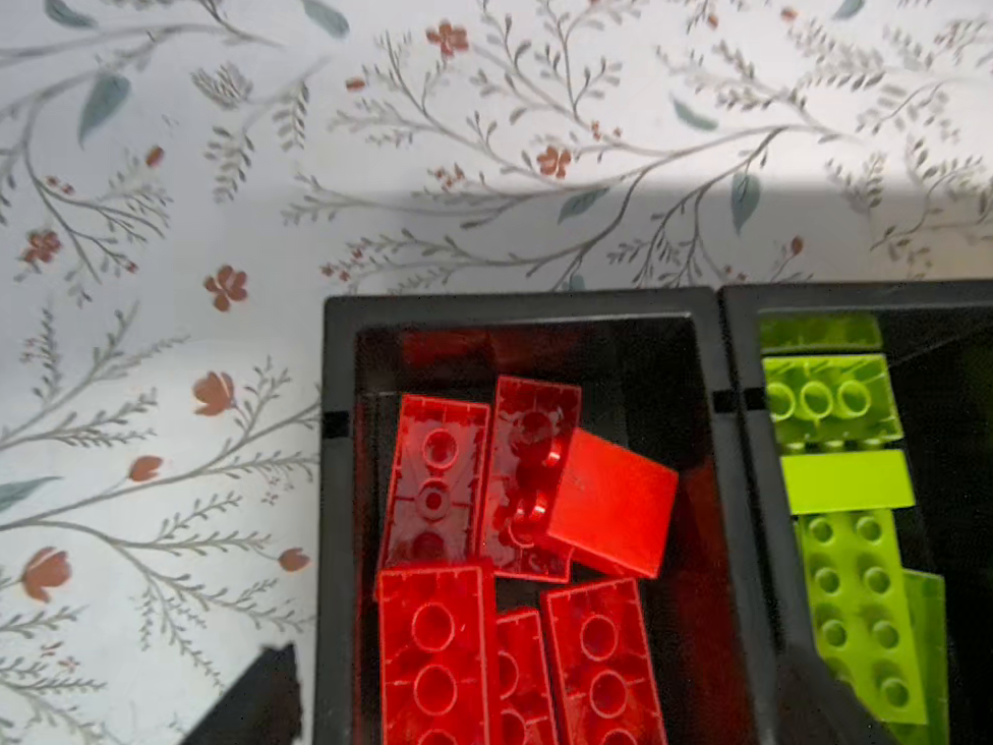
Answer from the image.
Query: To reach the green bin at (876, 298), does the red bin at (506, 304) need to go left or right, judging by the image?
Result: right
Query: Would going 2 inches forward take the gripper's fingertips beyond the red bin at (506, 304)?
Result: no
